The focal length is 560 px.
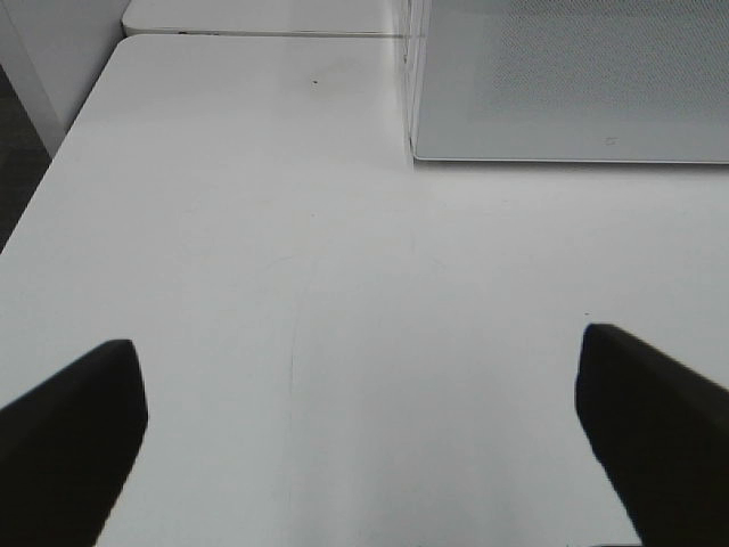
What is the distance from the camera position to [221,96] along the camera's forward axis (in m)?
0.62

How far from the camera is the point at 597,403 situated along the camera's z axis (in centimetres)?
11.4

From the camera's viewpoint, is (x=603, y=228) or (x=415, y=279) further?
(x=603, y=228)

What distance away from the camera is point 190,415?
0.37m

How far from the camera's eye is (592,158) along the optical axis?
0.52m

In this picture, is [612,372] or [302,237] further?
[302,237]

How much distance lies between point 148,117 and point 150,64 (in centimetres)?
10.7

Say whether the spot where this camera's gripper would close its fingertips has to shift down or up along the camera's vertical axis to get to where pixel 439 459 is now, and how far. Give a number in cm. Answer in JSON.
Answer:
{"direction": "down", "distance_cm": 9.9}

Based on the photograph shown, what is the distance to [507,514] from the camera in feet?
1.08

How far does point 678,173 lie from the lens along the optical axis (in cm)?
52.3

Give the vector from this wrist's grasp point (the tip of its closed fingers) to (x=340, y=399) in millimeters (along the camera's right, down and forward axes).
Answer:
(-15, 69, 257)

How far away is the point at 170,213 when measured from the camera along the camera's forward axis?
0.50 m

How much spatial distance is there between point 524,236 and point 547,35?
15.8 cm

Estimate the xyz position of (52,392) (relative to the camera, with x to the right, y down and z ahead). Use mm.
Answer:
(-51, 24, 94)

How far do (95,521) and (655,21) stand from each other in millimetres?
473

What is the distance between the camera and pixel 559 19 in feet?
1.39

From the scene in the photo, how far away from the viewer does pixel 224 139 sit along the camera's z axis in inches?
22.28

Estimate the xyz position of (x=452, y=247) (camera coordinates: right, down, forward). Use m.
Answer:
(0.075, -0.001, 0.466)

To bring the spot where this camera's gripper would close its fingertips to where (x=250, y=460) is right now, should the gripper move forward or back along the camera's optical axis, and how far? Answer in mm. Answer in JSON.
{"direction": "forward", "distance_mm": 230}

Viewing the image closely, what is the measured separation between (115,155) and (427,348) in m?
0.36

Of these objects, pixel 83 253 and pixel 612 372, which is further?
pixel 83 253

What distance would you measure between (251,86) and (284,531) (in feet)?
1.53

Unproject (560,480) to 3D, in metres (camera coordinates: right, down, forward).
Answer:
(0.120, 0.140, 0.343)

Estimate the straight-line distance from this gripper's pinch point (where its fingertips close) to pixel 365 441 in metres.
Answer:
0.26

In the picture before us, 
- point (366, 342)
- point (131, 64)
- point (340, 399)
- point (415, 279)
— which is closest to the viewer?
point (340, 399)

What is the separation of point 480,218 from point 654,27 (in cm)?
19.3

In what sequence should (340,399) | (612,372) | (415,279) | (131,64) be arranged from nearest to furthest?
(612,372) → (340,399) → (415,279) → (131,64)
